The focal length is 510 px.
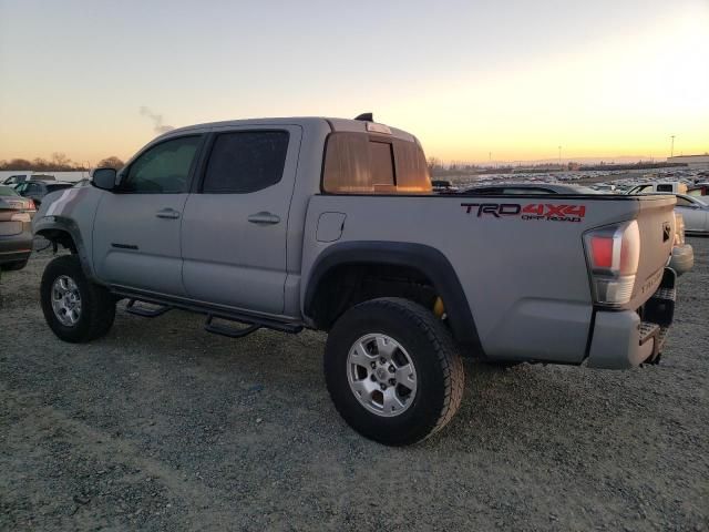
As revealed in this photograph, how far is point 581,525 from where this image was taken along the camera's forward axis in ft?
7.86

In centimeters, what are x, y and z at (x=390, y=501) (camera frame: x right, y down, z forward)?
(18, 118, 258)

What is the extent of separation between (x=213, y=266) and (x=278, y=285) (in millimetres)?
674

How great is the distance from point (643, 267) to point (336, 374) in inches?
73.3

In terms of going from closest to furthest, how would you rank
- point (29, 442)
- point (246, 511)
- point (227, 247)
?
point (246, 511) < point (29, 442) < point (227, 247)

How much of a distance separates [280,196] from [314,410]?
1518 millimetres

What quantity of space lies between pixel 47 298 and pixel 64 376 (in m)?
1.29

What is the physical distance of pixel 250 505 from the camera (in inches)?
99.6

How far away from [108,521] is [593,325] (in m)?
2.51

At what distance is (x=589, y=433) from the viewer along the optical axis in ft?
10.8

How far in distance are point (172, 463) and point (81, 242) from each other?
112 inches

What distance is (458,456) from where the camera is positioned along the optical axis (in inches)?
119

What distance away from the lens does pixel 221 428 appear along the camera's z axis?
3.33 m

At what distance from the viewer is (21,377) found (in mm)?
4152

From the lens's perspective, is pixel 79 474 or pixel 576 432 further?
pixel 576 432

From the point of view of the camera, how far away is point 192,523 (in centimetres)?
239

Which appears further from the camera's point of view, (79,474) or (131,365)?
(131,365)

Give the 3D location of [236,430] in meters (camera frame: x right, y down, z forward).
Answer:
(-0.76, 1.06, 3.30)

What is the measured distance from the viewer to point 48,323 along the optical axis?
512 centimetres

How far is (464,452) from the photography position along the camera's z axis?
305cm

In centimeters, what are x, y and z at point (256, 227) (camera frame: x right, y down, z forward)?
(-69, -27, 363)

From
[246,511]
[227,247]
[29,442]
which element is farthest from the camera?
[227,247]

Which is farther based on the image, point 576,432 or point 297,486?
point 576,432
